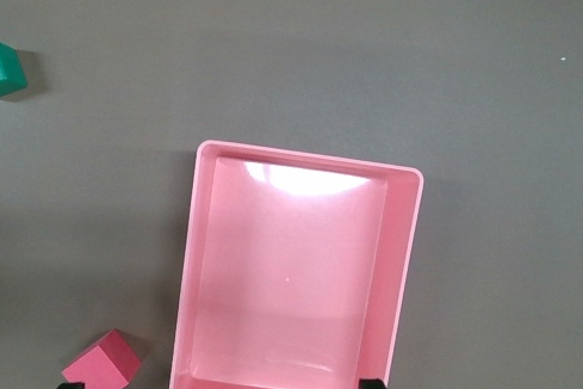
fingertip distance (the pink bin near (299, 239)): 43.4 centimeters.
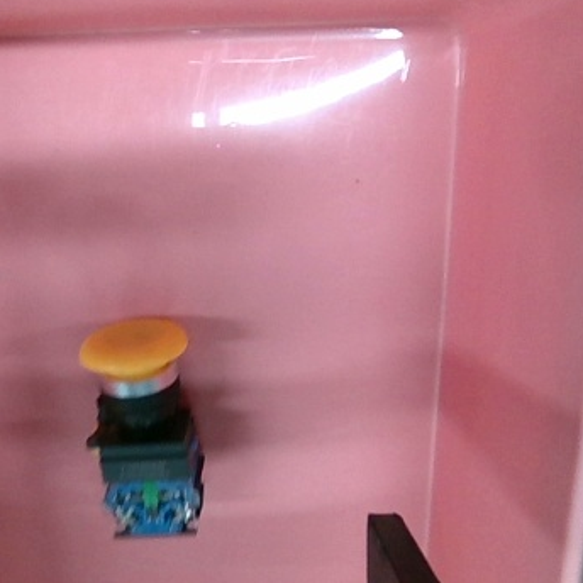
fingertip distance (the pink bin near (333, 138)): 14.2 centimeters.
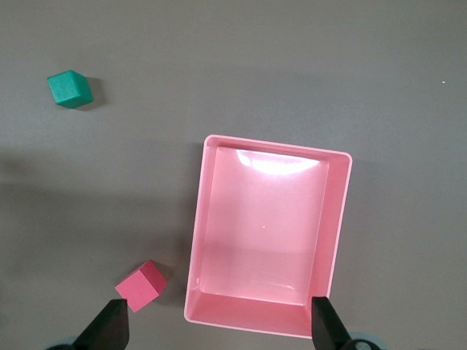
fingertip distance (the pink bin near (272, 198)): 44.9 centimeters.
